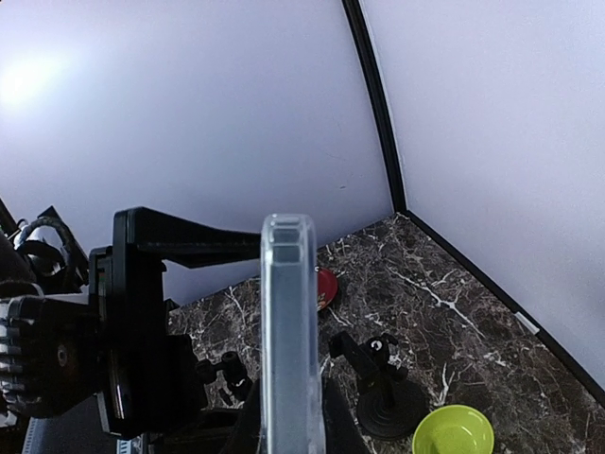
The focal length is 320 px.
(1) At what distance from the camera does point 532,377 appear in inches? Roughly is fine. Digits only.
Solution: 15
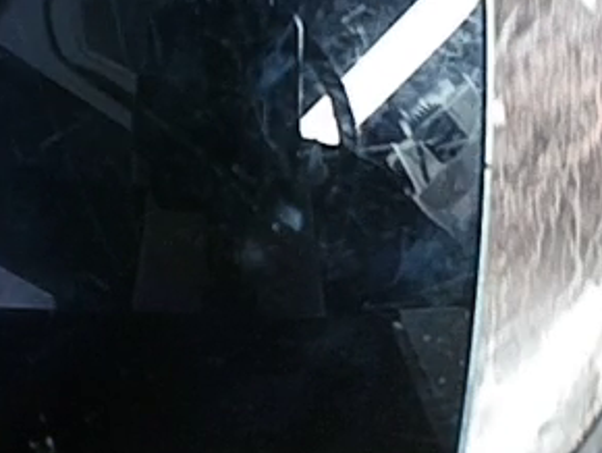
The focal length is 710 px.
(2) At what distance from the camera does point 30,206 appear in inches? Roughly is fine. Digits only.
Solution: 3
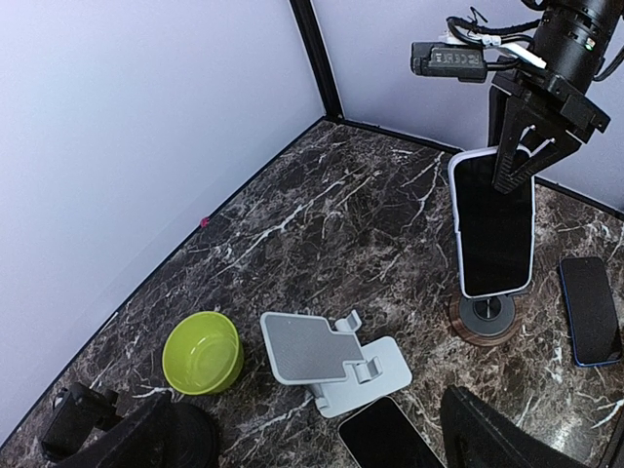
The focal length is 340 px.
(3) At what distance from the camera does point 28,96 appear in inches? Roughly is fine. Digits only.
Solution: 13
